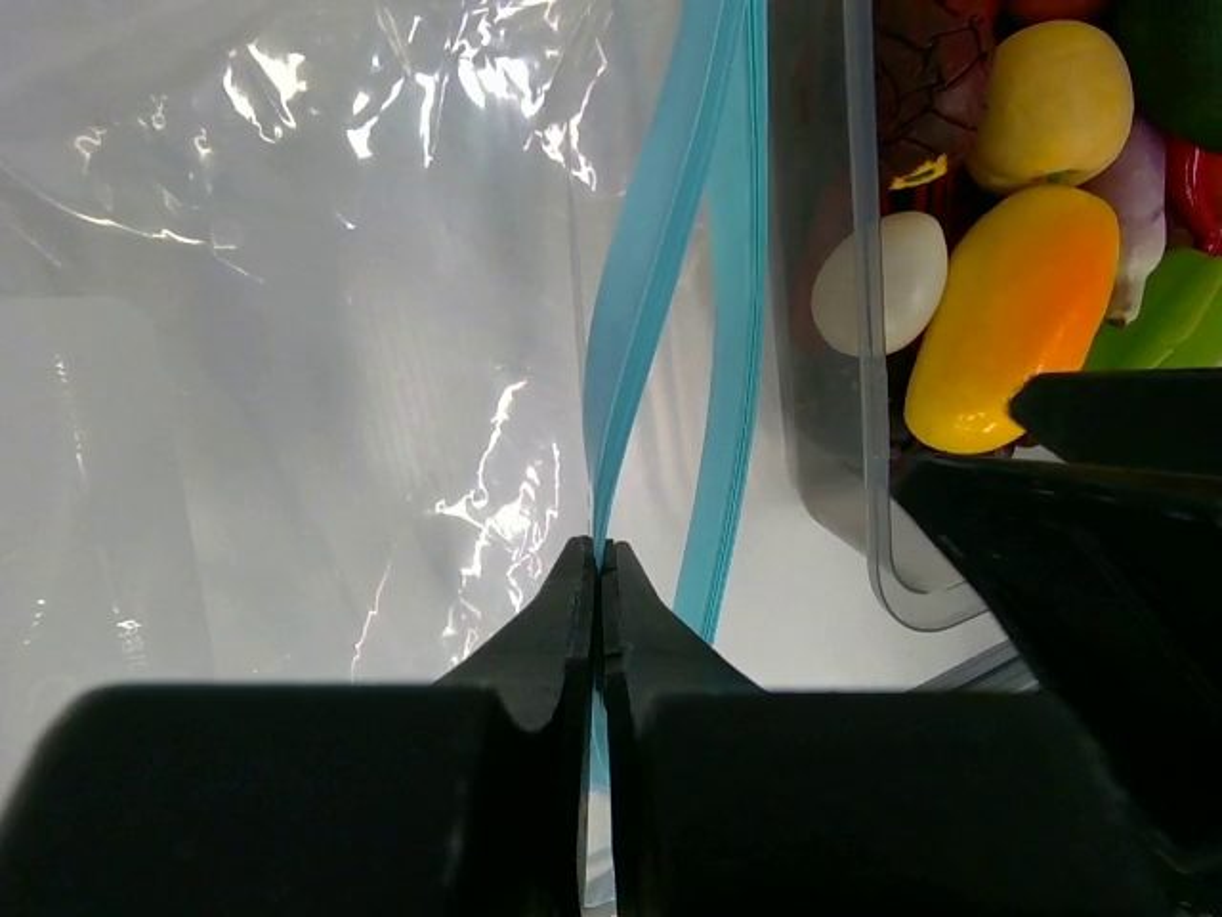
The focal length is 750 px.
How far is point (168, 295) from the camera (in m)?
0.243
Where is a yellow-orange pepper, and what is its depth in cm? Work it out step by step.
Location: (1033, 268)
Edges: (944, 298), (1088, 346)
Apparent span = √((1088 - 944)² + (346 - 298)²) = 152 px
Actual span ≈ 5.9 cm
Depth = focal length × actual span / apparent span = 750 × 5.9 / 152 = 29.1 cm
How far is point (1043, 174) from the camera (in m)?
0.292
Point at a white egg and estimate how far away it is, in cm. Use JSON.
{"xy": [913, 239], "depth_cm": 28.5}
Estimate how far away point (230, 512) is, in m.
0.265
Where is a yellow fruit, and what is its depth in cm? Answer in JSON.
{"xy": [1058, 119], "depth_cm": 27.7}
